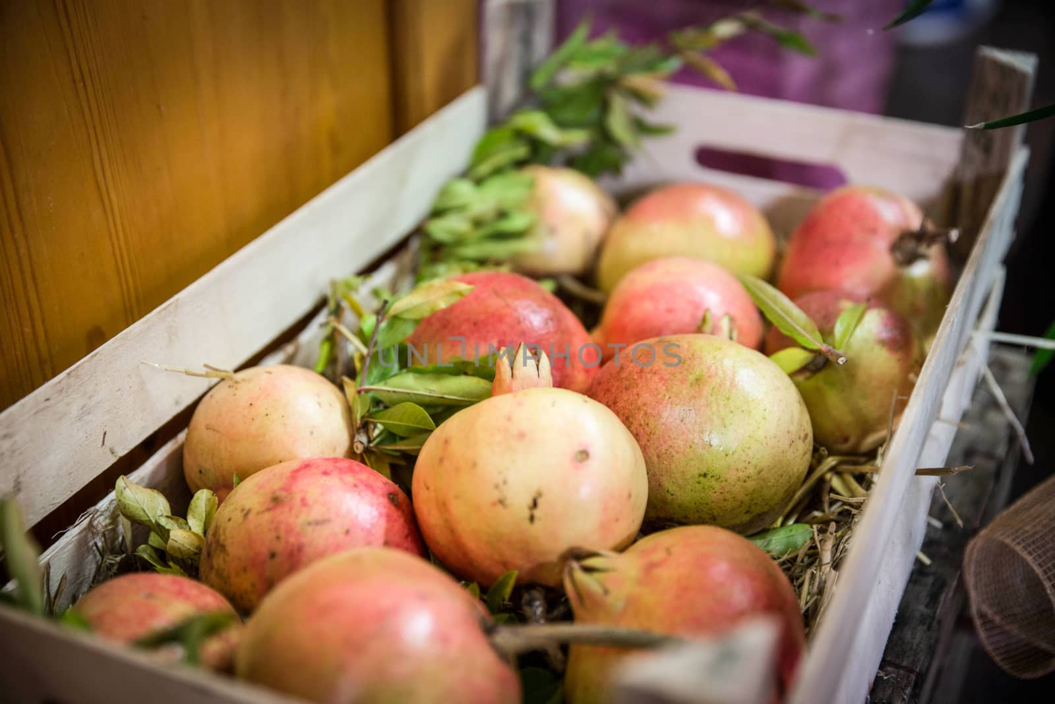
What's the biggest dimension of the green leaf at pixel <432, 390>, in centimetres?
Somewhere around 5.1cm.
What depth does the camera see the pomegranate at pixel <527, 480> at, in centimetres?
Roughly 42.1cm.
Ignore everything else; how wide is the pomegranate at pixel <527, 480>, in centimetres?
Around 8.0cm across.
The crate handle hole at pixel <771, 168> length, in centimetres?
It's about 10.5cm long.
